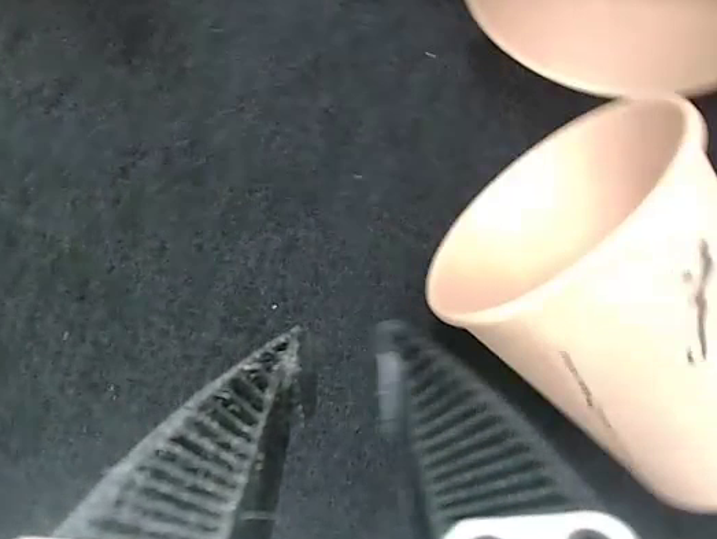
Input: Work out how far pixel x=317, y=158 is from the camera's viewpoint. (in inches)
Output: 7.1 inches
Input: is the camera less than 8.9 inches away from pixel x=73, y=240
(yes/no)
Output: yes
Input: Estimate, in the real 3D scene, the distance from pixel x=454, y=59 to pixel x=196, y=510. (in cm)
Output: 14.8 centimetres
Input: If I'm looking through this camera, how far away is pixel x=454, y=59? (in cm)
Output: 18.7 centimetres
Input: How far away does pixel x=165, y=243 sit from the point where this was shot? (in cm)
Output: 17.6 centimetres
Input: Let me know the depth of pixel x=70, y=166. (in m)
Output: 0.171 metres
